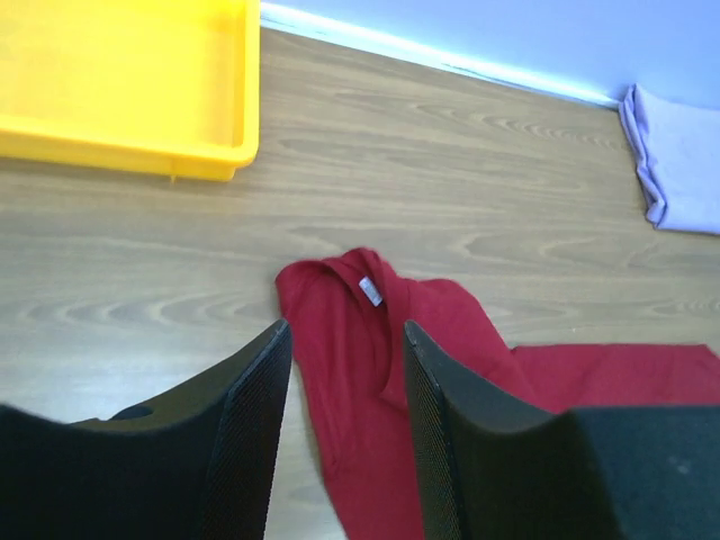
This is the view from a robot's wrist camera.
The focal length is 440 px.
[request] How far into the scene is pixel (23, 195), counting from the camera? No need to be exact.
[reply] around 33cm
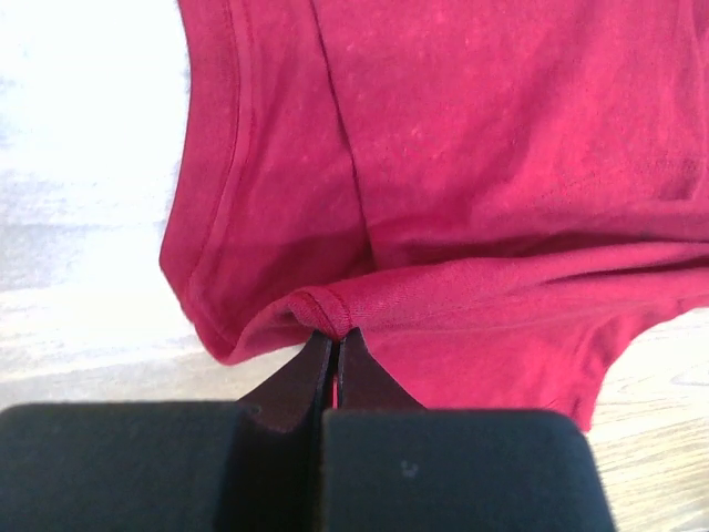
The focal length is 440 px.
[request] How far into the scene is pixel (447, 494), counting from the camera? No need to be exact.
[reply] around 3cm
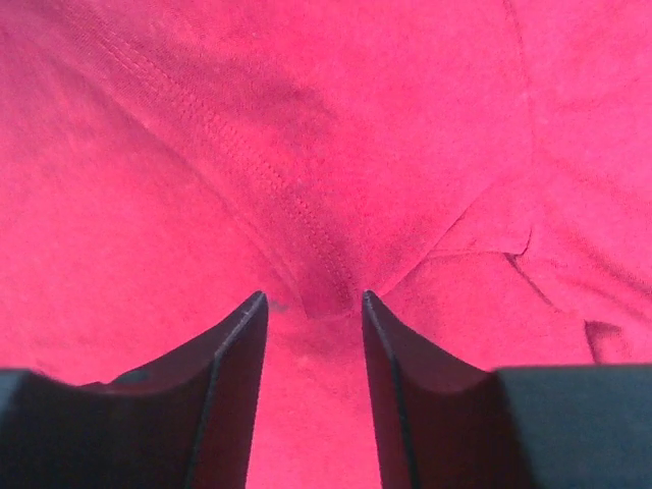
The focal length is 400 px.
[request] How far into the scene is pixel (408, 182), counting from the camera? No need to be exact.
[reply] around 16cm
